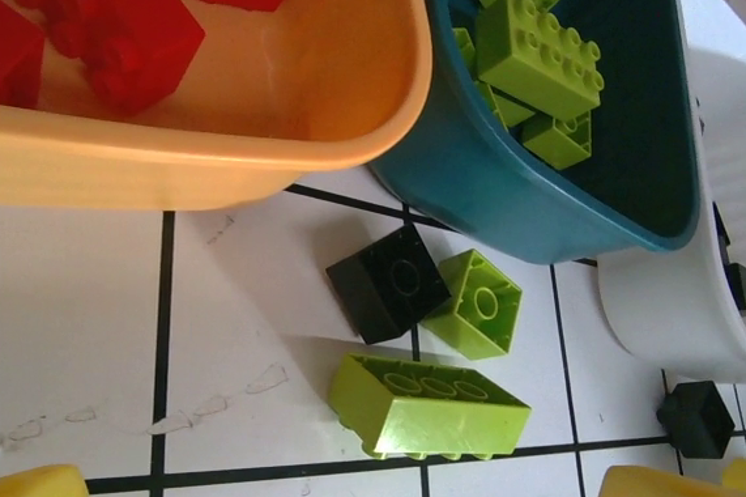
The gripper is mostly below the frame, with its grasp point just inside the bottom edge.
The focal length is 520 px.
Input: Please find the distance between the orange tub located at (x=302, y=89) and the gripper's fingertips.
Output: Around 145 millimeters, I'd say.
